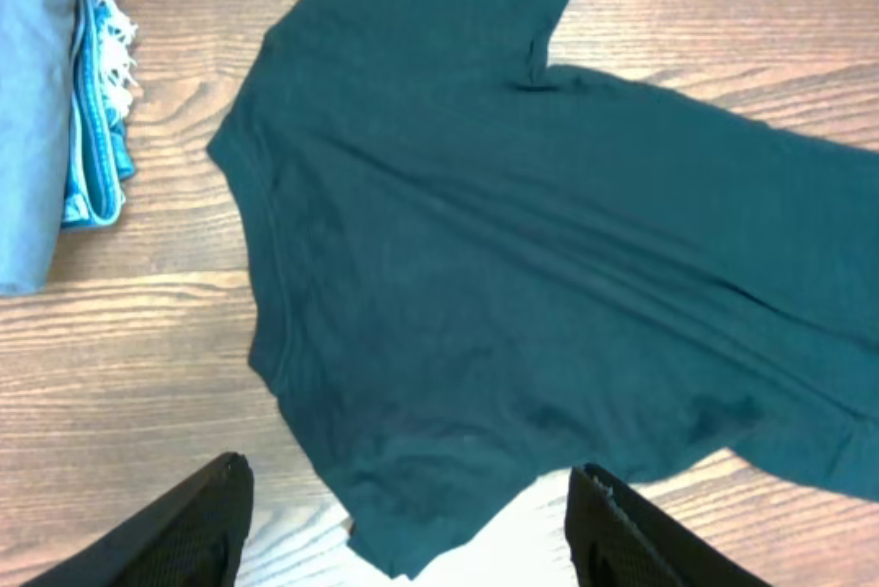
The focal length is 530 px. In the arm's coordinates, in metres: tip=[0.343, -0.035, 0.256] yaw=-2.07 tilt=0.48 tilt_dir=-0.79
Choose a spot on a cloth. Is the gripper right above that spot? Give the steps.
Cloth: at (587, 273)
Spot straight below the gripper: (354, 343)
Offset right in the image ~ 0.165 m
Offset up in the image ~ 0.049 m
Image right, in the arm's axes = (cos(yaw), sin(yaw)) = (cos(-2.07), sin(-2.07)) = (-0.479, -0.878)
Image up, in the arm's axes = (-sin(yaw), cos(yaw)) = (0.878, -0.479)
Move = offset right * image right + offset up * image up = 0.165 * (-0.479, -0.878) + 0.049 * (0.878, -0.479) = (-0.036, -0.168) m
New position = tip + move = (0.343, -0.035) + (-0.036, -0.168) = (0.307, -0.203) m
Length of the move = sqrt((-0.036)**2 + (-0.168)**2) = 0.172 m
Lined up (within 0.02 m)? 0.172 >= 0.02, so no
